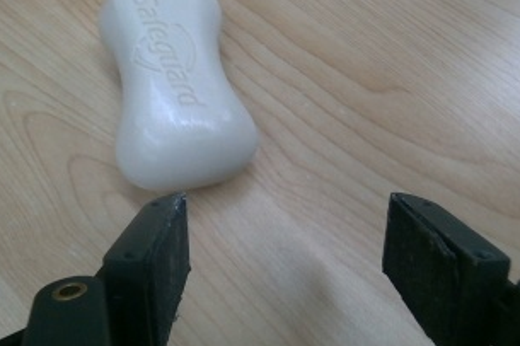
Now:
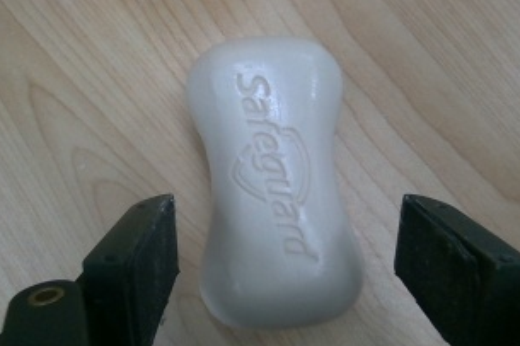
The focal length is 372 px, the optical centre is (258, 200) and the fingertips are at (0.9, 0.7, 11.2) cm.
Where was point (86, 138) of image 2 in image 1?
[16, 83]
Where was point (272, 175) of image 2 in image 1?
[165, 54]
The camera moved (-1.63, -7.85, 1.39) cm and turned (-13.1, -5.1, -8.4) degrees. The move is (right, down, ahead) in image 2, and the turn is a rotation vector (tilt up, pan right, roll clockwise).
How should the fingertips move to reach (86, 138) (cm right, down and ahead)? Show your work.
Match in image 1: (16, 83)
Lens distortion: small
With the camera's turn undone = (16, 83) rotated by (13.1, 5.1, 8.4) degrees = (63, -46)
Disparity in y = -46 - 138 = -184 px
Pixels from centre = -46 - 200 = -246 px
Depth = (focal length · move down - pixels from centre · move ahead) / disparity = (372 · (-7.85) - (-246) · 1.39) / (-184) = (-2920.2 - (-341.94)) / (-184) = -2578.26 / (-184) = 14.0 cm
Right of the camera = (x - centre x) · depth / focal length = (86 - 258) · 14.0 / 372 = -6.5 cm
Down from the camera = (y - centre y) · depth / focal length = (138 - 200) · 14.0 / 372 = -2.3 cm
From the fingertips = (right, down, depth) - fingertips = (-6.5, -2.3, 14.0) - (0.9, 0.7, 11.2) = (-7.4, -3.0, 2.8) cm
Is that point where the fingertips would close? no
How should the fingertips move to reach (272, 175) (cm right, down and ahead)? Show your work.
Match in image 1: (165, 54)
Lens distortion: small
With the camera's turn undone = (165, 54) rotated by (13.1, 5.1, 8.4) degrees = (221, -64)
Disparity in y = -64 - 175 = -239 px
Pixels from centre = -64 - 200 = -264 px
Depth = (focal length · move down - pixels from centre · move ahead) / disparity = (372 · (-7.85) - (-264) · 1.39) / (-239) = (-2920.2 - (-366.96)) / (-239) = -2553.24 / (-239) = 10.7 cm
Right of the camera = (x - centre x) · depth / focal length = (272 - 258) · 10.7 / 372 = 0.4 cm
Down from the camera = (y - centre y) · depth / focal length = (175 - 200) · 10.7 / 372 = -0.7 cm
From the fingertips = (right, down, depth) - fingertips = (0.4, -0.7, 10.7) - (0.9, 0.7, 11.2) = (-0.5, -1.4, -0.5) cm
Is that point where the fingertips would close? maybe
